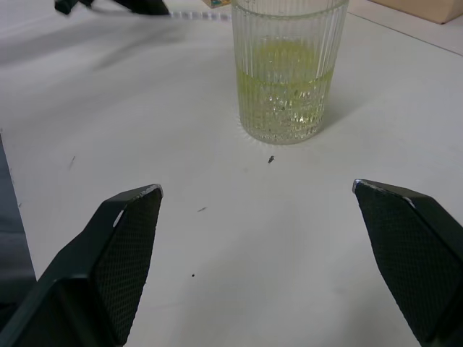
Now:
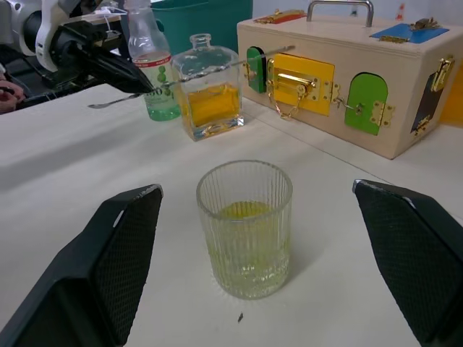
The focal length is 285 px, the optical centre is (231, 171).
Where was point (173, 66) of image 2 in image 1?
out of view
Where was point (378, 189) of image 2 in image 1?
on the gripper
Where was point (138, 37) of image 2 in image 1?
out of view
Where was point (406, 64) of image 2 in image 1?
out of view
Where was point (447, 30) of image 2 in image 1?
out of view
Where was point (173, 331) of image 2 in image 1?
[199, 170]
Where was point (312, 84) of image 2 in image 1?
out of view
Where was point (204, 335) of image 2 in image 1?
[232, 174]
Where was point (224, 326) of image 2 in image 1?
[253, 166]
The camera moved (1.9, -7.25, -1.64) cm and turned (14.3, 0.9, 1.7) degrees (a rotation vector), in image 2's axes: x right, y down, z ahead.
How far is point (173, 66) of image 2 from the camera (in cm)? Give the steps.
Match in image 1: out of view, so can't triangulate
Depth by eye ~ 40.9 cm
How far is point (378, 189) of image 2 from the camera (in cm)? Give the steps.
Match in image 1: it moves with the camera, so can't triangulate
Depth by eye ~ 8.7 cm
